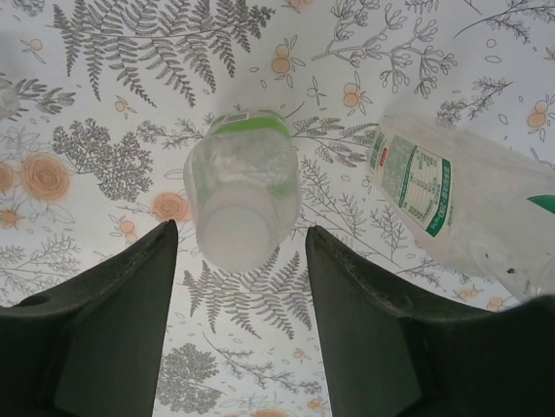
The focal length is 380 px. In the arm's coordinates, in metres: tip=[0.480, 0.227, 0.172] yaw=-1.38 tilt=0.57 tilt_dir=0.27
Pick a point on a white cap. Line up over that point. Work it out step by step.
White cap: pixel (238, 221)
Spot straight below the gripper: (242, 218)
Offset right in the picture ~ -0.001 m
Offset up in the picture ~ -0.002 m
Picture right, in the arm's axes = (cos(yaw), sin(yaw)) = (cos(-1.38), sin(-1.38)) = (0.190, -0.982)
Picture up, in the arm's axes = (-sin(yaw), cos(yaw)) = (0.982, 0.190)
Move = offset right * picture right + offset up * picture up = -0.001 * (0.190, -0.982) + (-0.002) * (0.982, 0.190) = (-0.002, 0.001) m
Goal = tip + move = (0.480, 0.227) + (-0.002, 0.001) = (0.478, 0.228) m
Length of the move = sqrt((-0.002)**2 + 0.001**2) = 0.002 m
Lined up before moving (within 0.02 m)? 0.002 < 0.02, so yes
